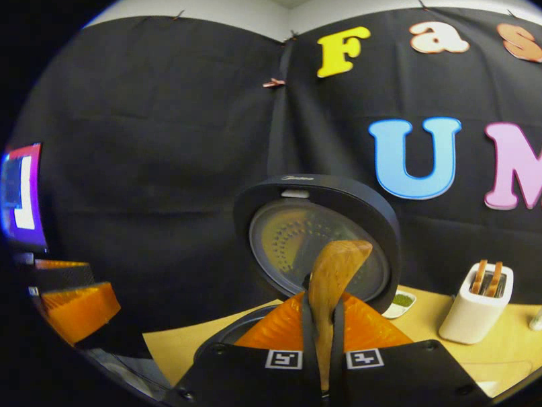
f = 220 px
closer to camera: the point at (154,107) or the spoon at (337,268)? the spoon at (337,268)
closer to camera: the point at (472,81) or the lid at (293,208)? the lid at (293,208)
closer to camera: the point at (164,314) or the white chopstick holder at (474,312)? the white chopstick holder at (474,312)
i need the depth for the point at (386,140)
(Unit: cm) 63.9 centimeters
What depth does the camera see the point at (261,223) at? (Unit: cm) 30.4 centimeters
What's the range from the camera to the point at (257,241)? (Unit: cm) 33.1 centimeters
